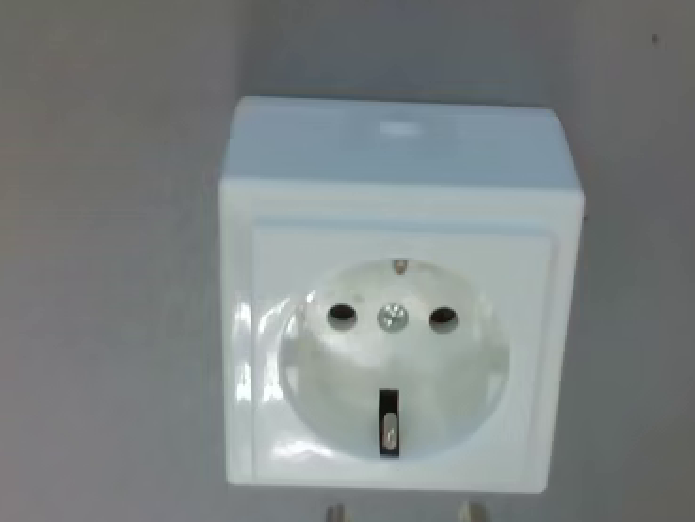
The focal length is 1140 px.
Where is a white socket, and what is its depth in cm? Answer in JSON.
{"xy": [400, 236], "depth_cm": 18.5}
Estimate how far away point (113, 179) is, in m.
0.23
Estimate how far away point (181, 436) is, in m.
0.27
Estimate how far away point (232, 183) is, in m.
0.18
